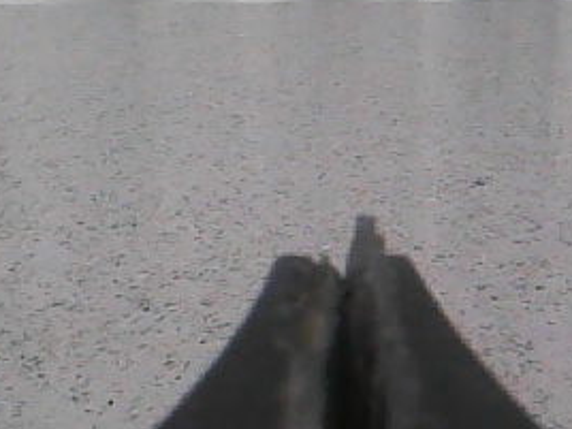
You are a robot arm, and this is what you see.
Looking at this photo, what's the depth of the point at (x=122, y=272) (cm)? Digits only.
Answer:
37.1
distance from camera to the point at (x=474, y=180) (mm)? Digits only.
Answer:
439
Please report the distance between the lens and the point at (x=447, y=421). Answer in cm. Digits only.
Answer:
8.4
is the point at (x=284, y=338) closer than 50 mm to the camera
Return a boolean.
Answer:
False
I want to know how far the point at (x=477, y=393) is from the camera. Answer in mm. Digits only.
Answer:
89
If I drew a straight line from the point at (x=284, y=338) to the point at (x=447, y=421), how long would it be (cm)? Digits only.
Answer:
2.1
